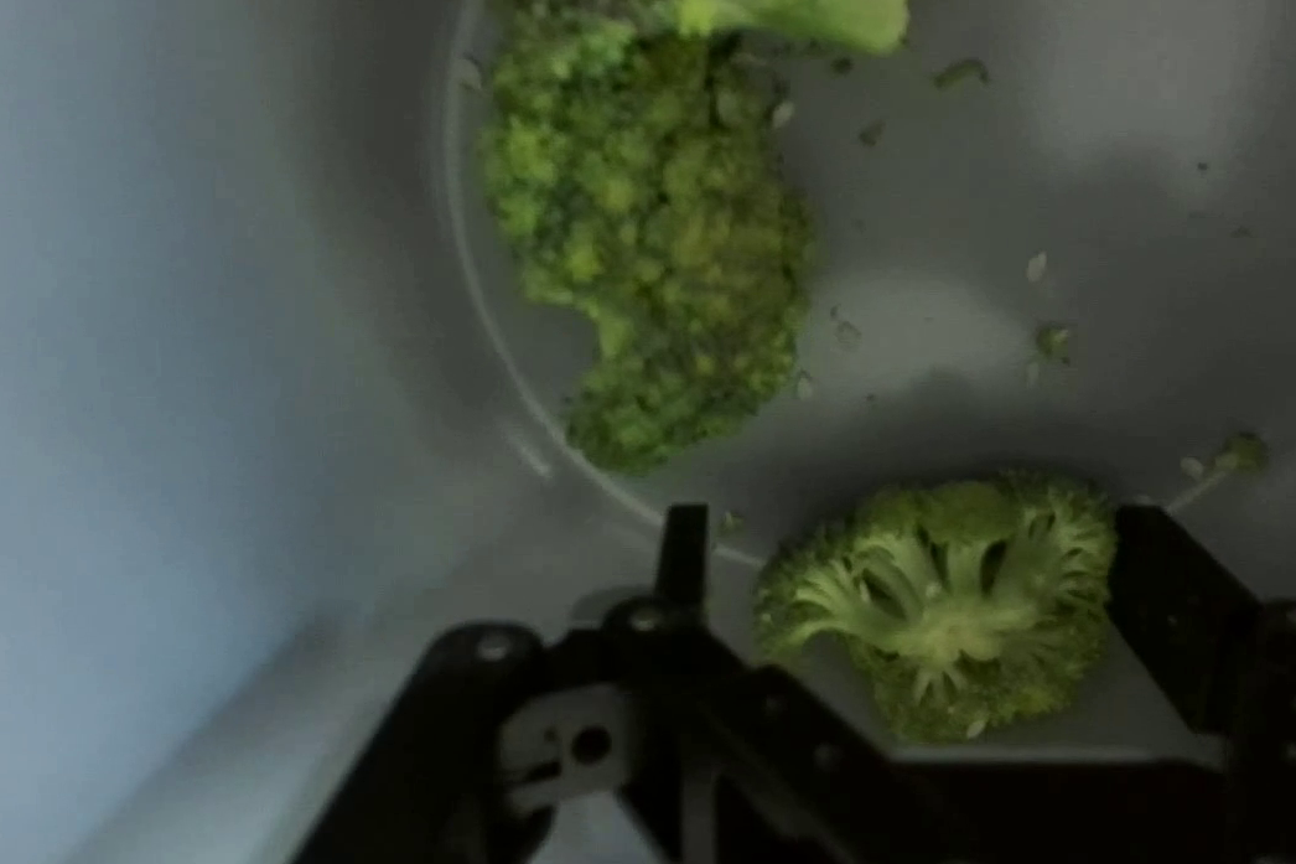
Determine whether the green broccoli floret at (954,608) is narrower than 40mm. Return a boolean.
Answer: false
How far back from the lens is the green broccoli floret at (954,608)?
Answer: 16.5cm
